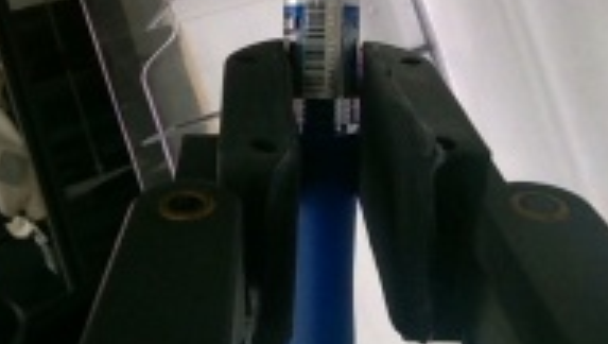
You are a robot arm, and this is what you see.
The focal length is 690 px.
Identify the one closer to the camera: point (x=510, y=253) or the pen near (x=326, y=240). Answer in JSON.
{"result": "point (x=510, y=253)"}
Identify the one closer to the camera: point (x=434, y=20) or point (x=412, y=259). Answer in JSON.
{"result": "point (x=412, y=259)"}
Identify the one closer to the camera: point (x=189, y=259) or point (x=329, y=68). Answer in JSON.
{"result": "point (x=189, y=259)"}
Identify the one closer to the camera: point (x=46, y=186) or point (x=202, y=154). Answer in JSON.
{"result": "point (x=202, y=154)"}
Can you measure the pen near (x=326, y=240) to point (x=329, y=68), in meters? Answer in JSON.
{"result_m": 0.026}
